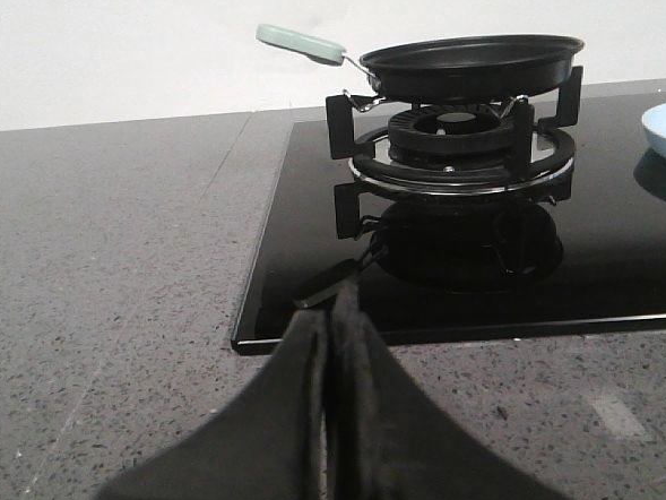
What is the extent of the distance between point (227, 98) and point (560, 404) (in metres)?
0.60

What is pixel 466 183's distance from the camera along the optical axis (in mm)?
380

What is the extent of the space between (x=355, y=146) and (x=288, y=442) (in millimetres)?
383

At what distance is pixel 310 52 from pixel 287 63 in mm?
317

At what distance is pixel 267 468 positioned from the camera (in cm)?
6.3

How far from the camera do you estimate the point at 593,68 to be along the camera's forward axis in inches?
27.17

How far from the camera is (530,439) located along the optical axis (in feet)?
0.64

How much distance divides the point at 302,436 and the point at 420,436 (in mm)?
15

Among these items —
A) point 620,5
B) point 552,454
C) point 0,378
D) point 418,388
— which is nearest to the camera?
point 418,388

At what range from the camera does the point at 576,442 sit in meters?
0.19

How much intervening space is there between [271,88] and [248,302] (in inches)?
18.83

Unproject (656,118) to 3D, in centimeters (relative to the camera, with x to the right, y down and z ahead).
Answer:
(26.5, -10.8, 45.2)

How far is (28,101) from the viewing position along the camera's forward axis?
0.71 metres

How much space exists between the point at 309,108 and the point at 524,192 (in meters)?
0.40

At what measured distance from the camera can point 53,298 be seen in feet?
1.04

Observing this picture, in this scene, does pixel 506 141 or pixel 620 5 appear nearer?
pixel 506 141

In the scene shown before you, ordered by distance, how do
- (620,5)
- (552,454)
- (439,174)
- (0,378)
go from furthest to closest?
(620,5) > (439,174) > (0,378) > (552,454)

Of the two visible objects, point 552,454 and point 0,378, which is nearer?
point 552,454

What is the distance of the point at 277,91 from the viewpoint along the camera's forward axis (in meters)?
0.70

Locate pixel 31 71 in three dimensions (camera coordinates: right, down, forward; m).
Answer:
(-0.376, -0.222, 0.689)

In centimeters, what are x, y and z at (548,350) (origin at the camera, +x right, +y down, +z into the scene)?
(9.1, 4.2, 23.7)

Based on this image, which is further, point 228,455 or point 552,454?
point 552,454

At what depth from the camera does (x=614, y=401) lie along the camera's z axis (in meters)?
0.21
